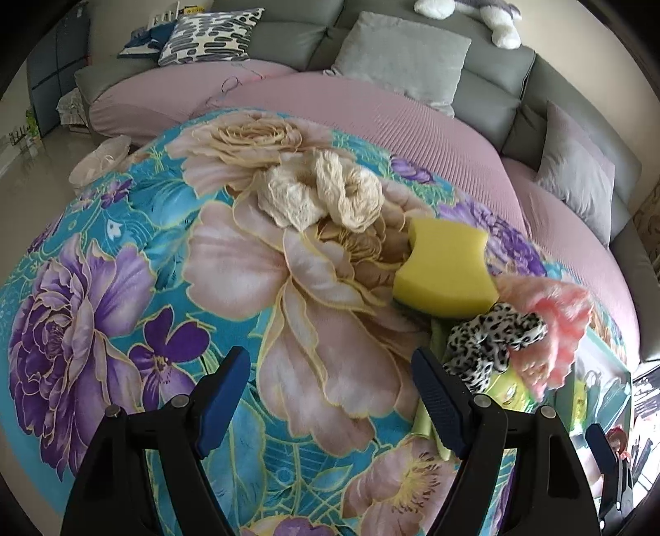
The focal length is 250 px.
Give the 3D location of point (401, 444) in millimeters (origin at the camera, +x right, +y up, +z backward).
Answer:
(50, -109, -143)

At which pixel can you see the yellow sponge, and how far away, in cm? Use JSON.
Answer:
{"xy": [446, 271], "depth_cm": 16.8}

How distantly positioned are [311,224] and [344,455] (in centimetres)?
18.2

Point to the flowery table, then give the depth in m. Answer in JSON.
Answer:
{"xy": [123, 247], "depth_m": 0.168}

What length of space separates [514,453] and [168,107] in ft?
2.955

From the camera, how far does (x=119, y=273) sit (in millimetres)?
157

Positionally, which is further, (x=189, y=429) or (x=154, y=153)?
(x=154, y=153)

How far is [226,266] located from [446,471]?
0.749 feet

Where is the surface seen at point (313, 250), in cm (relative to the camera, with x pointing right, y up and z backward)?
(-1.2, 2.8, -20.5)

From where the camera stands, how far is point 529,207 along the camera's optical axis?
1.441 feet

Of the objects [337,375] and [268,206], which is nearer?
[337,375]

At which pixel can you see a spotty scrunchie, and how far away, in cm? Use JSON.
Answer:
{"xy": [490, 342], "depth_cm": 14.1}

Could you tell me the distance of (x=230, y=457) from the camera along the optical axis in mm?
120

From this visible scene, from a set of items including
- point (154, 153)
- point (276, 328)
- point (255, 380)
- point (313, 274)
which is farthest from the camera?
point (154, 153)

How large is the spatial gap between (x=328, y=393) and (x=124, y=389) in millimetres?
144

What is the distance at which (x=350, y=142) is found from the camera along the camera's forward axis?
0.320 metres

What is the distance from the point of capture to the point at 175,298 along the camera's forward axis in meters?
0.160

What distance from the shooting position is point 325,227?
221mm

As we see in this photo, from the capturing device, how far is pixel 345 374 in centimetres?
16.3

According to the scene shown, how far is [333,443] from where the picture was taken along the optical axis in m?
0.138
